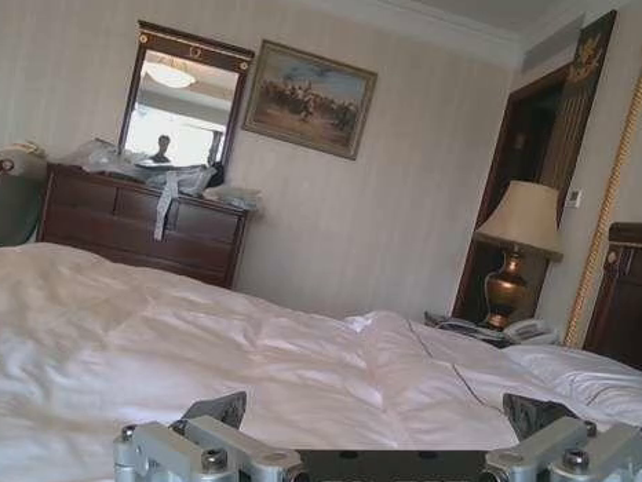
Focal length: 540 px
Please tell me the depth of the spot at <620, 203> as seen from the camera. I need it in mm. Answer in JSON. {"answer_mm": 2243}
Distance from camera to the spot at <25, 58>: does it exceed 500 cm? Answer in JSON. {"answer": false}
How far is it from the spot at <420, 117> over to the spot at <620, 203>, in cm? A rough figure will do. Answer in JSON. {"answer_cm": 185}
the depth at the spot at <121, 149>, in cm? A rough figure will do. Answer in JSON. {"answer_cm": 348}
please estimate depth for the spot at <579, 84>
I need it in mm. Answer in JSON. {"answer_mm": 2827}
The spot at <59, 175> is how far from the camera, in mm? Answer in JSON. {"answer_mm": 3233}
